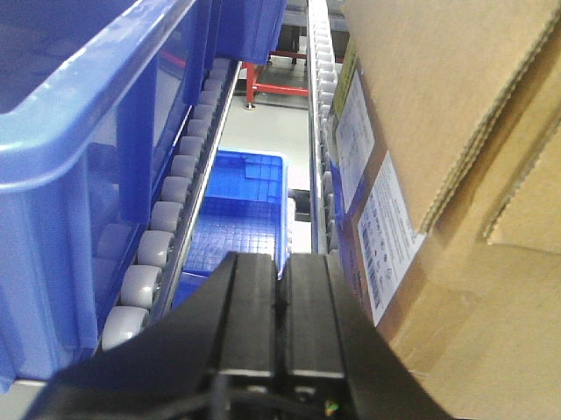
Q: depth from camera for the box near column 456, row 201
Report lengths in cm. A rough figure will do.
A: approximately 15 cm
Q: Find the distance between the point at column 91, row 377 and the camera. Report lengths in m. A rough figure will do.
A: approximately 0.06 m
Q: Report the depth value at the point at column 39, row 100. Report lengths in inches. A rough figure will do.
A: approximately 5 in
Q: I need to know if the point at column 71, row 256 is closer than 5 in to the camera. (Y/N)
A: N
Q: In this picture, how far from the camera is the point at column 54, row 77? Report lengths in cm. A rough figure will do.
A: approximately 15 cm
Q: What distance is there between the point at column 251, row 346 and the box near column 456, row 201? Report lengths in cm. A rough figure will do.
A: approximately 10 cm
